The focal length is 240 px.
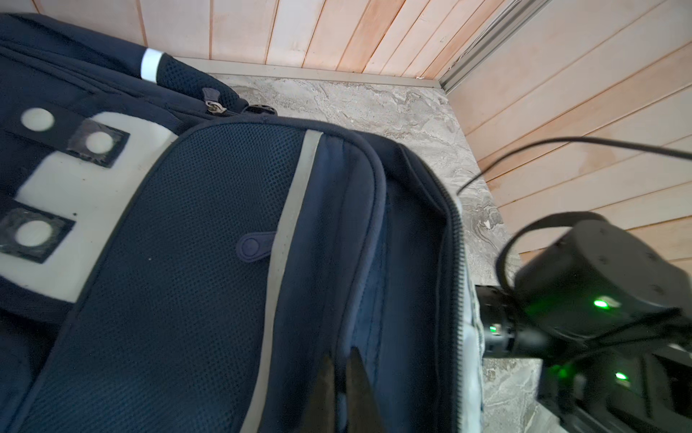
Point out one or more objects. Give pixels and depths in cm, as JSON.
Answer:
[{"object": "zip", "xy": [455, 262], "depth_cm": 9.0}]

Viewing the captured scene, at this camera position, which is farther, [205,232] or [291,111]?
[291,111]

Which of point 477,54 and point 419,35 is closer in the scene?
point 419,35

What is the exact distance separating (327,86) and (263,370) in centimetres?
39.2

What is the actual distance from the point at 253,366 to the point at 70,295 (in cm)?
11.1

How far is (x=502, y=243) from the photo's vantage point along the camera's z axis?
522 mm

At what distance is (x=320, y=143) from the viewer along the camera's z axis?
0.431ft

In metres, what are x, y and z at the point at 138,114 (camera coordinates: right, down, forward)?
(-0.158, -0.079, 0.190)

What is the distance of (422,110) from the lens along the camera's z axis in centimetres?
51.3

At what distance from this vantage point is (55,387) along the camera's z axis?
0.104 meters

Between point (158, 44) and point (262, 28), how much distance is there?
0.401 ft

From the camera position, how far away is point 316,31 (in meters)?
0.355

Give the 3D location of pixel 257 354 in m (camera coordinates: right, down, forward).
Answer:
(-0.037, 0.056, 0.109)

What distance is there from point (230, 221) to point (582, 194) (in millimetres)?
673

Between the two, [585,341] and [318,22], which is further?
[318,22]

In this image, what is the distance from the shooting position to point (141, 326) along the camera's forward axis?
117 mm

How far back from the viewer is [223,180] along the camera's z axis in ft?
0.460

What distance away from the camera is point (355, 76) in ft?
1.476
